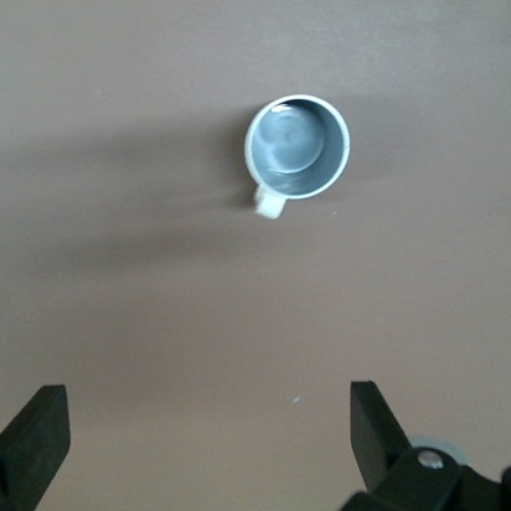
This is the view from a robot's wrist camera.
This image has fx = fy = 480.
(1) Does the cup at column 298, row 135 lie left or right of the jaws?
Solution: Going by the photo, right.
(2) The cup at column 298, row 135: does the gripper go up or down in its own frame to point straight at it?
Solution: Shift up.
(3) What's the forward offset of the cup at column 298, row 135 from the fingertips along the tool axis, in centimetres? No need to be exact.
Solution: Around 32 cm forward.
